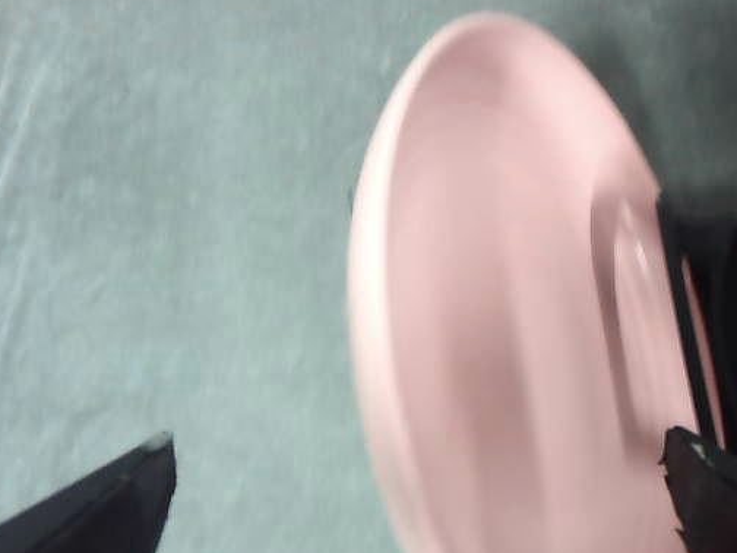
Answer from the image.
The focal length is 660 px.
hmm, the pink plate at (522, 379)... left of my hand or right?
right
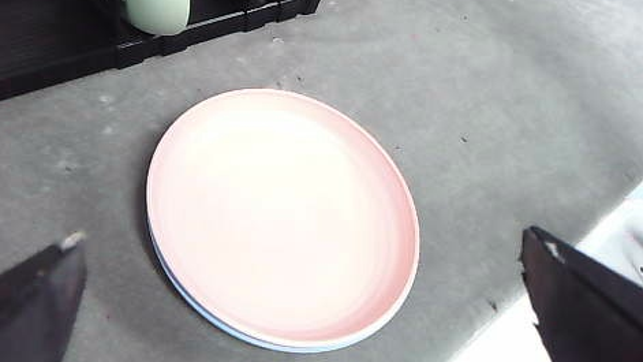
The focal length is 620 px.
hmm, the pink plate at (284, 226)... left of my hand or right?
left
